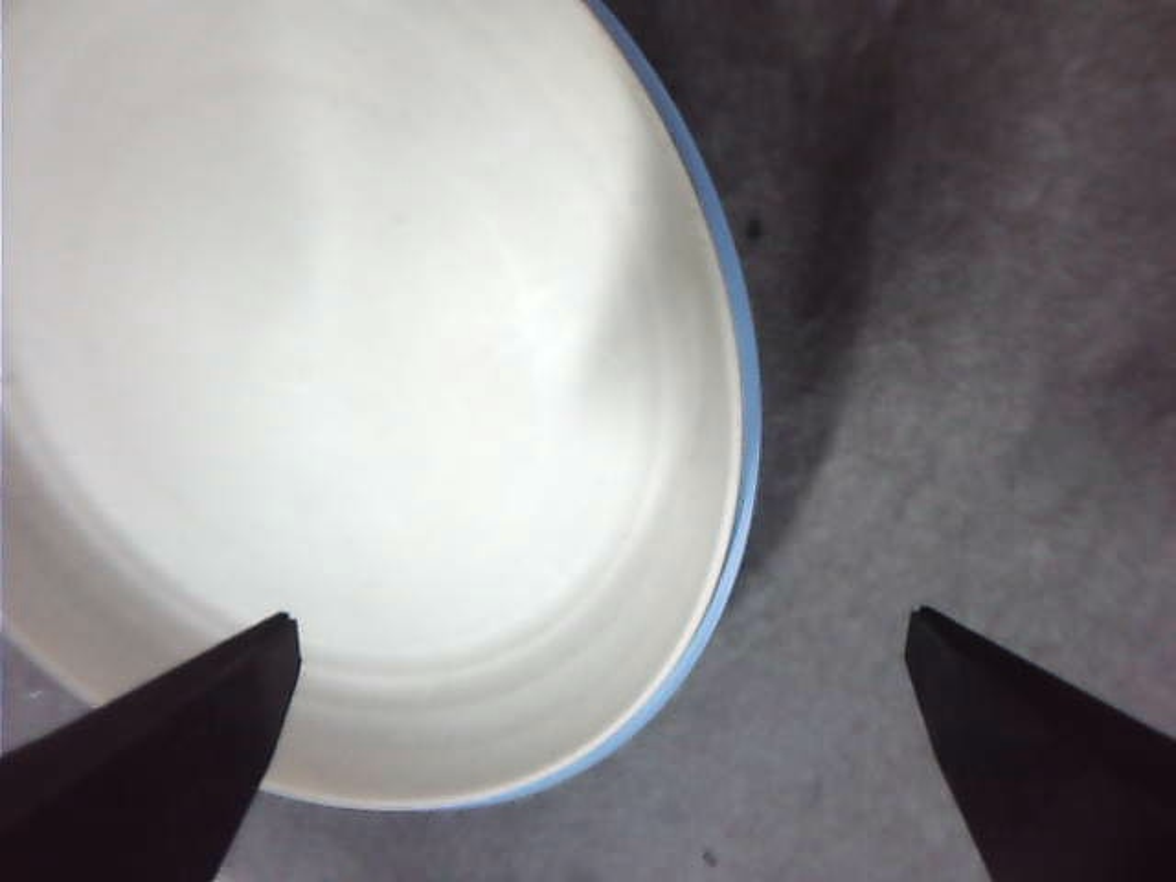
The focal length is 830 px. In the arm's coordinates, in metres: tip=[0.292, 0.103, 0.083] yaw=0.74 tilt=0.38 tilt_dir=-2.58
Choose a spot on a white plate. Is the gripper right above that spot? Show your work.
White plate: pixel (381, 350)
Spot straight below the gripper: (688, 530)
Offset right in the image ≈ -0.077 m
Offset up in the image ≈ 0.027 m
Image right, in the arm's axes = (cos(yaw), sin(yaw)) = (cos(0.74), sin(0.74)) = (0.738, 0.674)
Image up, in the arm's axes = (-sin(yaw), cos(yaw)) = (-0.674, 0.738)
Move = offset right * image right + offset up * image up = -0.077 * (0.738, 0.674) + 0.027 * (-0.674, 0.738) = (-0.075, -0.032) m
Target = tip + move = (0.292, 0.103) + (-0.075, -0.032) = (0.217, 0.071) m
Length of the move = sqrt((-0.075)^2 + (-0.032)^2) = 0.082 m
Lined up (within 0.02 m)? 0.082 >= 0.02, so no
